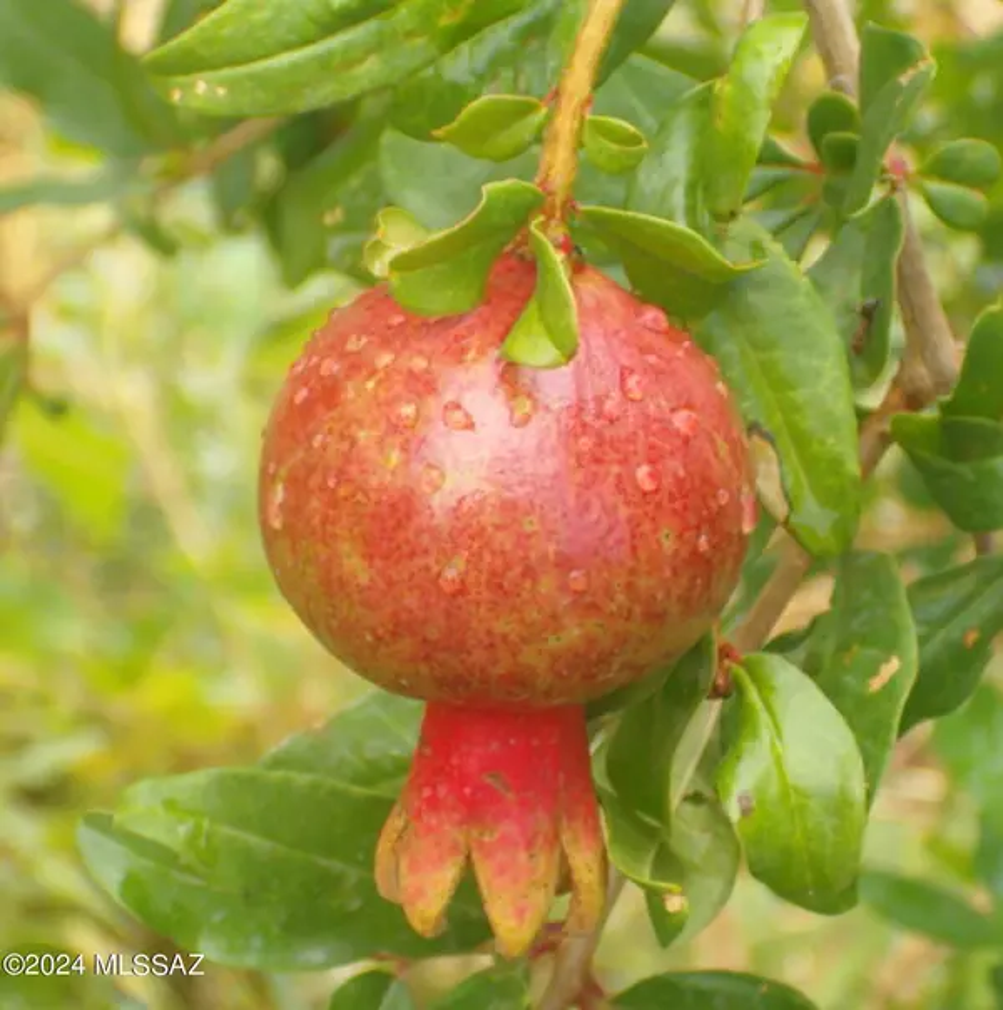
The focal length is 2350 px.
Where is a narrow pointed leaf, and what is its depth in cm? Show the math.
Position in the image: (793, 387)
Edge pixels: (743, 223), (840, 550)
Apparent span = √((840 - 743)² + (550 - 223)²) = 341 px
Physical span ≈ 4.4 cm
Distance from the camera = focal length · physical span / apparent span = 2350 · 4.4 / 341 = 30.3 cm
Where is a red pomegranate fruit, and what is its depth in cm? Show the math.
Position in the image: (505, 564)
Edge pixels: (500, 950), (510, 253)
Apparent span = √((510 - 500)² + (950 - 253)²) = 697 px
Physical span ≈ 8.2 cm
Distance from the camera = focal length · physical span / apparent span = 2350 · 8.2 / 697 = 27.6 cm
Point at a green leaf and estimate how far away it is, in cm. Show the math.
Position in the image: (276, 850)
Edge pixels: (92, 873), (470, 893)
Apparent span = √((470 - 92)² + (893 - 873)²) = 379 px
Physical span ≈ 5.6 cm
Distance from the camera = focal length · physical span / apparent span = 2350 · 5.6 / 379 = 34.7 cm
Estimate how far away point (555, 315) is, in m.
0.27
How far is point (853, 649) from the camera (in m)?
0.32
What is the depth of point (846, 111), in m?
0.33
